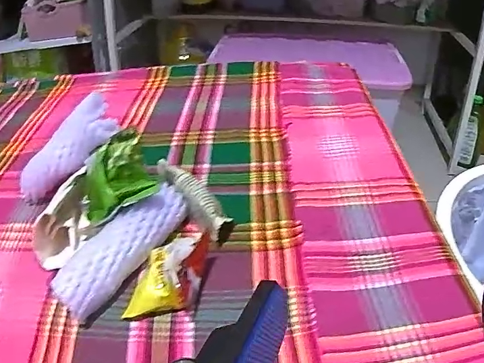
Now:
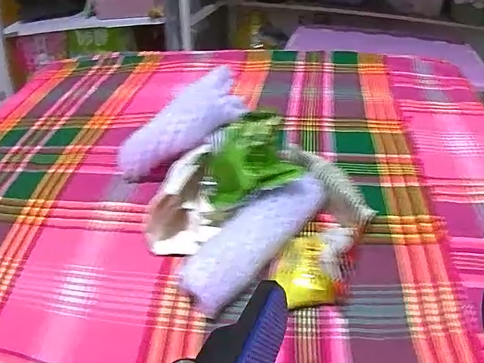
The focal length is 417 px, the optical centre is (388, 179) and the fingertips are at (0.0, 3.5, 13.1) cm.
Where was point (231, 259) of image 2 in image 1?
[93, 272]
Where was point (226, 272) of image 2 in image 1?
[90, 283]
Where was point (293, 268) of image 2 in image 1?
[146, 276]
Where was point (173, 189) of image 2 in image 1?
[50, 210]
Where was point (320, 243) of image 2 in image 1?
[165, 253]
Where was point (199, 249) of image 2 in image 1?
[67, 263]
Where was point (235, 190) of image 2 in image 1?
[103, 207]
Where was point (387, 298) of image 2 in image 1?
[236, 303]
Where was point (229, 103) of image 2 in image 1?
[100, 127]
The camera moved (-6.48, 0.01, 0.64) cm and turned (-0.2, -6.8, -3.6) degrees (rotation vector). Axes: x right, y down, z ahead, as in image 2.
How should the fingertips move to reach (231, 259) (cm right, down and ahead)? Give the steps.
Same point in image 1: (93, 272)
Lens distortion: too large to triangulate
Estimated depth ≈ 19.9 cm
Right of the camera ≈ -8.0 cm
Down from the camera ≈ 4.1 cm
Offset = (right, down, depth) − fingertips = (-8.0, 4.1, 19.9) − (0.0, 3.5, 13.1) = (-8.0, 0.6, 6.8) cm
Between the fingers? no
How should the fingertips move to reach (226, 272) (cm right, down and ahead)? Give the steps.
Same point in image 1: (90, 283)
Lens distortion: too large to triangulate
Estimated depth ≈ 19.4 cm
Right of the camera ≈ -8.1 cm
Down from the camera ≈ 4.7 cm
Offset = (right, down, depth) − fingertips = (-8.1, 4.7, 19.4) − (0.0, 3.5, 13.1) = (-8.1, 1.2, 6.3) cm
Between the fingers? no
